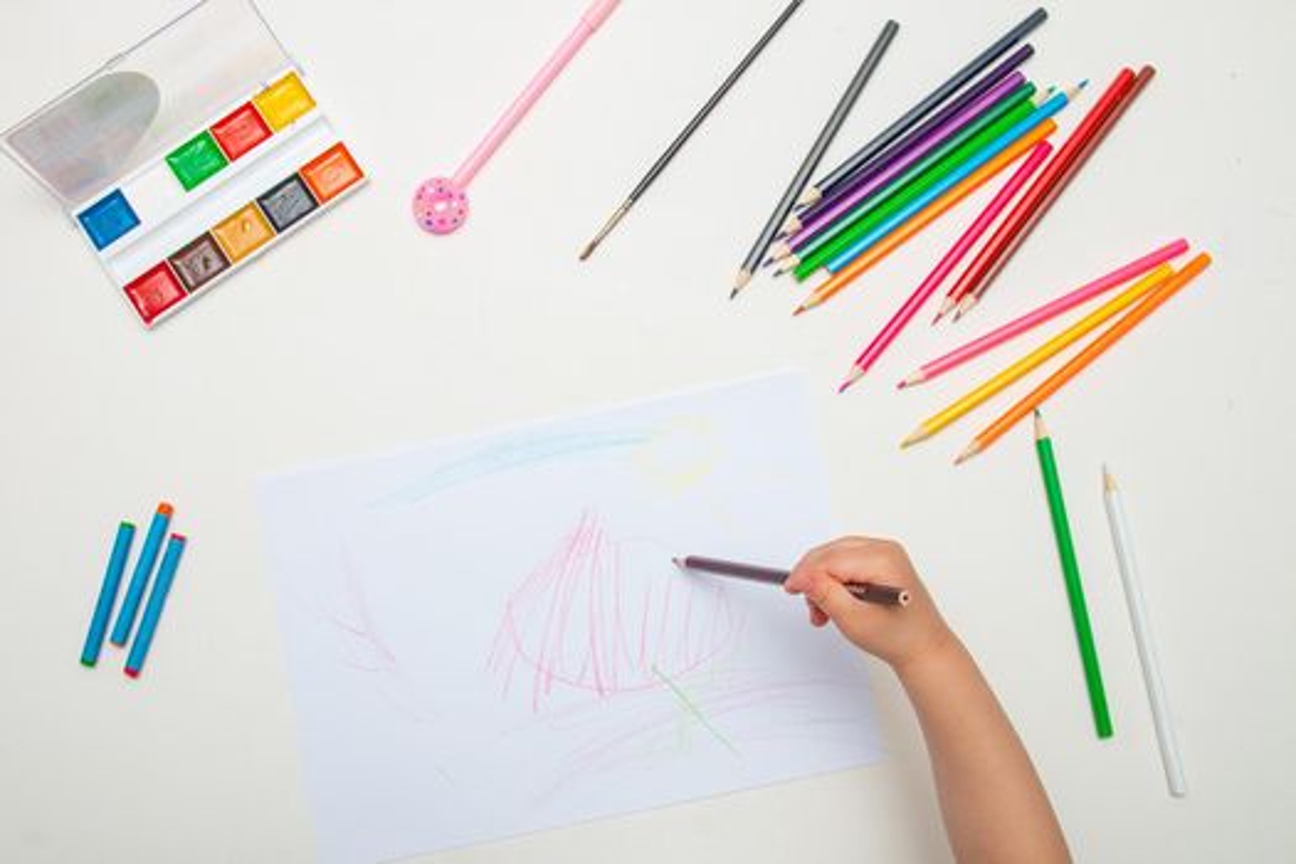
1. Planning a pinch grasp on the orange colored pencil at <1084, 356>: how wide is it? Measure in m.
0.007 meters
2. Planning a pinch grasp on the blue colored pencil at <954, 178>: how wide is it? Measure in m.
0.007 meters
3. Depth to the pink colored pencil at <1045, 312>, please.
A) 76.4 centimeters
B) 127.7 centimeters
A) 76.4 centimeters
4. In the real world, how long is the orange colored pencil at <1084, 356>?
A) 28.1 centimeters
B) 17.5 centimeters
B) 17.5 centimeters
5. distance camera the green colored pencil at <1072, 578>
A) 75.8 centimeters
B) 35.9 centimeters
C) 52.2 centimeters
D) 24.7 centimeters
A) 75.8 centimeters
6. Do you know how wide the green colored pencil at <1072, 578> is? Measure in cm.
0.8 centimeters
